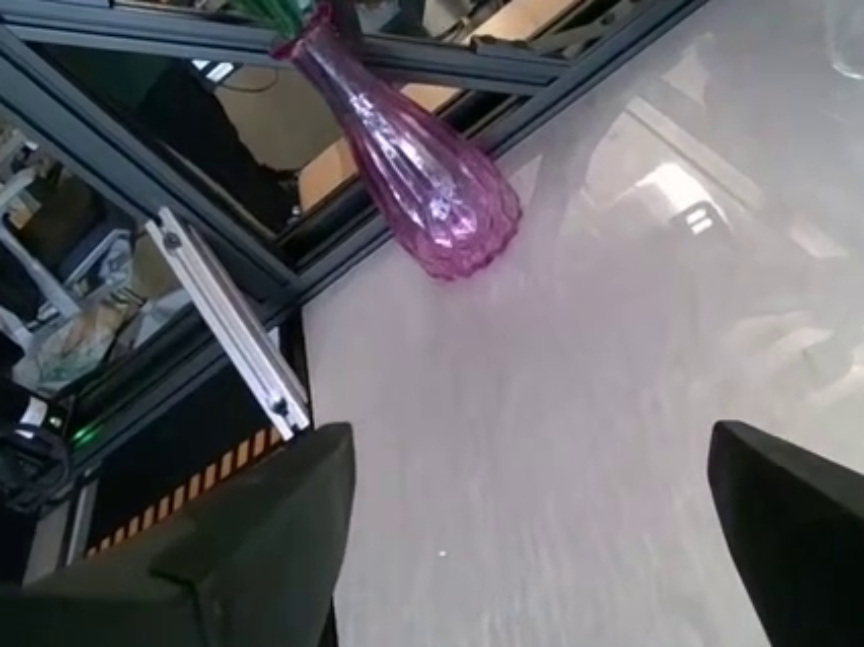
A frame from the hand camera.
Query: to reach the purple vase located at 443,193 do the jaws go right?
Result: no
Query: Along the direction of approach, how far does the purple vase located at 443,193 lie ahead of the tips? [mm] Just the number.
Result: 261
